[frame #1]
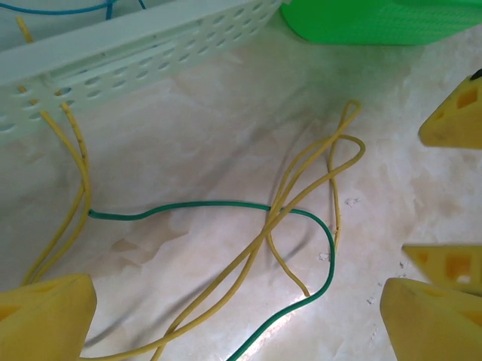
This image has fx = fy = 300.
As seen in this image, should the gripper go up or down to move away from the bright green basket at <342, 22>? down
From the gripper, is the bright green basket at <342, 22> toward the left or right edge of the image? right
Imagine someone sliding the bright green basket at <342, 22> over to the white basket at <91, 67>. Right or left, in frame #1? left
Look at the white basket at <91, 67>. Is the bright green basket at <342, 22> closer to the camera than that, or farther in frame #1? farther
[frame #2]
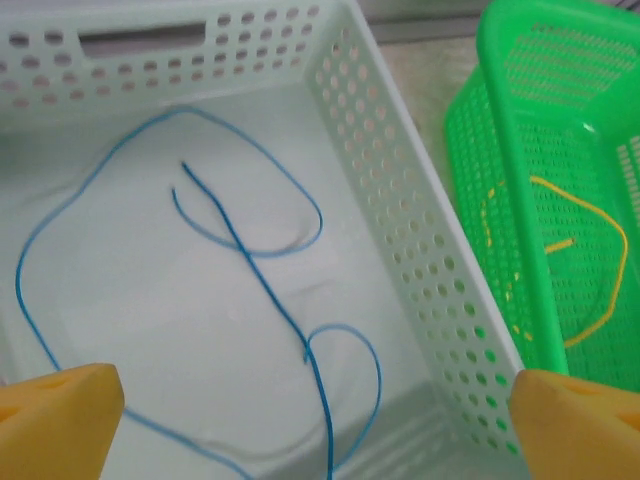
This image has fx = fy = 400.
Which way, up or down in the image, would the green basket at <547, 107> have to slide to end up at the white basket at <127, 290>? down
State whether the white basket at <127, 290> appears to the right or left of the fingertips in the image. left
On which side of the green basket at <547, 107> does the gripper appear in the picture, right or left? left
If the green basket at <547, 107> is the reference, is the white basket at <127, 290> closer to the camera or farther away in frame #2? closer
